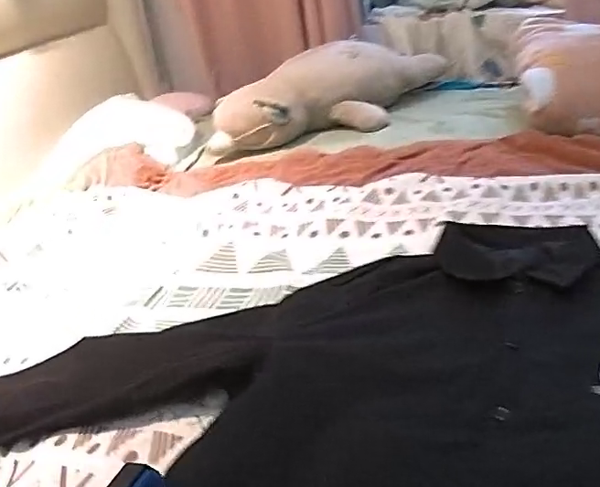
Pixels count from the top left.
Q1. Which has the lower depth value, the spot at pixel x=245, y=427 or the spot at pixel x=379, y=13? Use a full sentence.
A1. Between the spot at pixel x=245, y=427 and the spot at pixel x=379, y=13, the one that comes first in depth is the spot at pixel x=245, y=427.

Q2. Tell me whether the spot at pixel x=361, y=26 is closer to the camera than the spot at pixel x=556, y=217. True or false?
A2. false

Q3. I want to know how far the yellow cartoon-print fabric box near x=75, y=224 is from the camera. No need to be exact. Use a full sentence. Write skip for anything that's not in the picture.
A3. skip

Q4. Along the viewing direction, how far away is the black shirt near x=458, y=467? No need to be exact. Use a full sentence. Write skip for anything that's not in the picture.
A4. From where the picture was taken, the black shirt near x=458, y=467 is about 0.35 meters away.

